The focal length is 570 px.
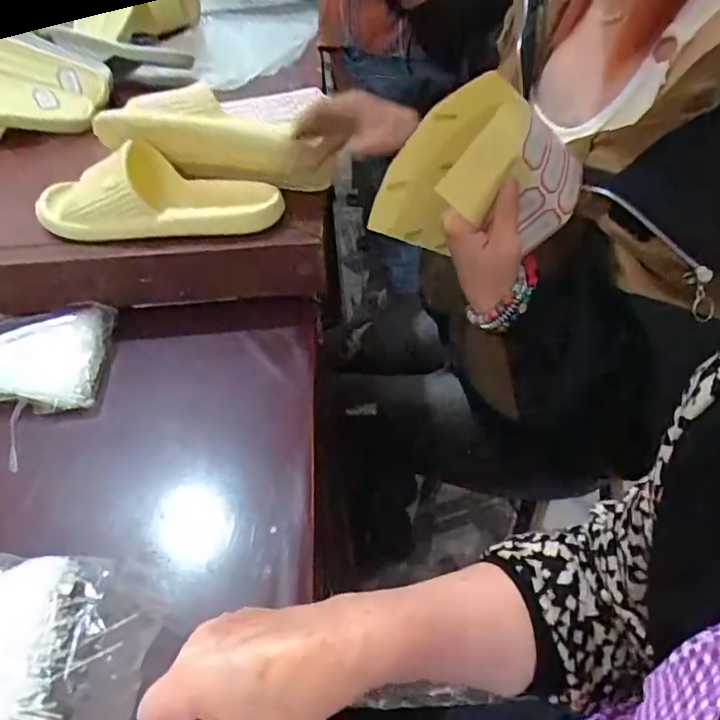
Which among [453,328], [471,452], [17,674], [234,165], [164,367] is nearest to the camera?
[17,674]

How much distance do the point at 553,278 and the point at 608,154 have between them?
0.373ft

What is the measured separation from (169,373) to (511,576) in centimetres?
36.0

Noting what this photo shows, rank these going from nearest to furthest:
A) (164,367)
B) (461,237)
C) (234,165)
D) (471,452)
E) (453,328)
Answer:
(461,237)
(164,367)
(234,165)
(453,328)
(471,452)

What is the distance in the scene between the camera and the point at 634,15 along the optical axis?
0.482m

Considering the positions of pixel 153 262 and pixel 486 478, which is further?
pixel 486 478

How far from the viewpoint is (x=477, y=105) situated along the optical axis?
1.465 ft

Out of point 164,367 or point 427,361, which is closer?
point 164,367

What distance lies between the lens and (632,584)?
306mm

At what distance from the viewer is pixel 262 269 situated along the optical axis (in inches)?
23.18

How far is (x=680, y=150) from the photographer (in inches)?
17.02

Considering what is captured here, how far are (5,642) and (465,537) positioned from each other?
1.061 metres

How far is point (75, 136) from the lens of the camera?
0.790 m

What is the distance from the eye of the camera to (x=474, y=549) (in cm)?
129.3

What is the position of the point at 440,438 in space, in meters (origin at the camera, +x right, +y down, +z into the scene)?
(0.133, 0.129, 0.946)

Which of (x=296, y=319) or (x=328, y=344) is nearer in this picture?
(x=296, y=319)

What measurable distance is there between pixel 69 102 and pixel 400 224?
2.116 feet

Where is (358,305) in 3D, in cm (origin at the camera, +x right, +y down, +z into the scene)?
(-0.2, -7.4, 77.8)

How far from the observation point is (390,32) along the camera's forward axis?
903mm

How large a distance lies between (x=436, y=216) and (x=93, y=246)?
1.129 ft

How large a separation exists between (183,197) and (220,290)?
0.475 ft

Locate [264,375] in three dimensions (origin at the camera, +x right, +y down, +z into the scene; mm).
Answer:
(-91, 15, 549)

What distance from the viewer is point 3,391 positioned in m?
0.521
